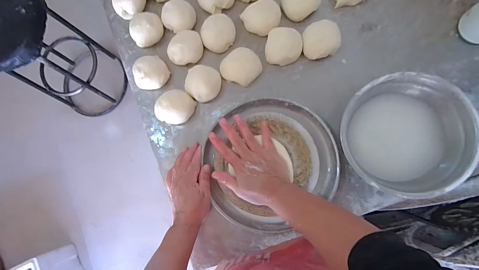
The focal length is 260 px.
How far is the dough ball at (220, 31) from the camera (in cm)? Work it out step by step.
Edges: (217, 13), (217, 53)
Physical size ≈ 7.8 cm
Size in pixels = 53 - 13 = 40 px
Distance = focal length · physical size / size in pixels = 260 · 7.8 / 40 = 50.7 cm
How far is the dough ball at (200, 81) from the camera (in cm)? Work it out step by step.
Edges: (202, 64), (202, 103)
Physical size ≈ 7.4 cm
Size in pixels = 103 - 64 = 39 px
Distance = focal length · physical size / size in pixels = 260 · 7.4 / 39 = 49.3 cm
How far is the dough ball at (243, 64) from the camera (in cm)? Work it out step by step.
Edges: (225, 80), (254, 52)
Physical size ≈ 7.5 cm
Size in pixels = √((254 - 225)² + (80 - 52)²) = 40 px
Distance = focal length · physical size / size in pixels = 260 · 7.5 / 40 = 48.8 cm
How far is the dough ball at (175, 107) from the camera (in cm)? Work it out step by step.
Edges: (154, 106), (196, 106)
Physical size ≈ 8.2 cm
Size in pixels = 196 - 154 = 42 px
Distance = focal length · physical size / size in pixels = 260 · 8.2 / 42 = 50.8 cm
